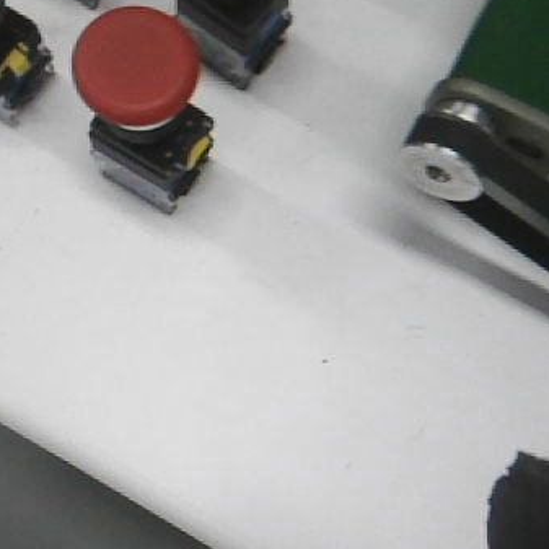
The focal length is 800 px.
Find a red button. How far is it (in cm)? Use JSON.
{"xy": [137, 57], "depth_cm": 23.9}
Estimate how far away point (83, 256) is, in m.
0.303
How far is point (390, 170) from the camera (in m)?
0.310
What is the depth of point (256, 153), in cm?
31.2
